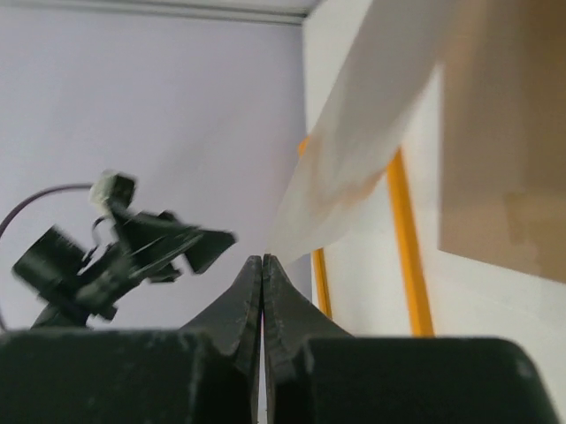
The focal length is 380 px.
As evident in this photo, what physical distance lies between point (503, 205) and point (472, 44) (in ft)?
0.535

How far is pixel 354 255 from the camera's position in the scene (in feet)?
2.205

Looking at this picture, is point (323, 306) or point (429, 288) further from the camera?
point (323, 306)

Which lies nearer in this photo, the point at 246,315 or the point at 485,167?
the point at 246,315

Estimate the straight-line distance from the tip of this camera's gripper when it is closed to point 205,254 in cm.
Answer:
33.5

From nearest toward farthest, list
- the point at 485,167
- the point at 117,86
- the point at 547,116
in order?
1. the point at 547,116
2. the point at 485,167
3. the point at 117,86

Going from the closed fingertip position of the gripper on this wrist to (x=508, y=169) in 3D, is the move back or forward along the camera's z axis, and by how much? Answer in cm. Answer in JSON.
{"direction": "forward", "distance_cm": 21.3}

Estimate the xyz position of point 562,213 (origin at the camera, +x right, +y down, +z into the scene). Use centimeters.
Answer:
(22.9, 0.1, 32.0)

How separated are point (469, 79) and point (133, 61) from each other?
2.037 ft

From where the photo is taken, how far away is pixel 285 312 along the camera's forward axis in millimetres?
88

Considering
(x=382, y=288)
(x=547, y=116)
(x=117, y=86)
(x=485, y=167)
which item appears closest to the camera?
(x=547, y=116)

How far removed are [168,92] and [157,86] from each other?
0.077 feet

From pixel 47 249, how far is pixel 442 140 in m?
0.475

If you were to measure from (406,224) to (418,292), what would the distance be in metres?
0.090

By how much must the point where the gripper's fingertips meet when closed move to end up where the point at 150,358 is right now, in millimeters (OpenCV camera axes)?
(-4, -7, -117)

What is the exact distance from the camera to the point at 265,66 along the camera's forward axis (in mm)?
812

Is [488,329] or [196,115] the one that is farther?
[196,115]

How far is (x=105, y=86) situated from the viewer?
733 mm

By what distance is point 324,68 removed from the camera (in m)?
0.724

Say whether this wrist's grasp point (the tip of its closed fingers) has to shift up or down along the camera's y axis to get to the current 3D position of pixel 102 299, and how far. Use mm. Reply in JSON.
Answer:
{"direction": "down", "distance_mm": 87}

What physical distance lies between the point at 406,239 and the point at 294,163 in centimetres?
38.7

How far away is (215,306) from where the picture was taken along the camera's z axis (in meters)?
0.092

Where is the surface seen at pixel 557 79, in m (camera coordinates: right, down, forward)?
(0.220, -0.107, 0.314)

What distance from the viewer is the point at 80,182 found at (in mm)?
727

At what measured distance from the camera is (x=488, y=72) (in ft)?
1.221

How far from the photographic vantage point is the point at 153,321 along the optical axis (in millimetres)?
780

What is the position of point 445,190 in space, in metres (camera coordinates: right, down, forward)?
(0.185, -0.025, 0.443)
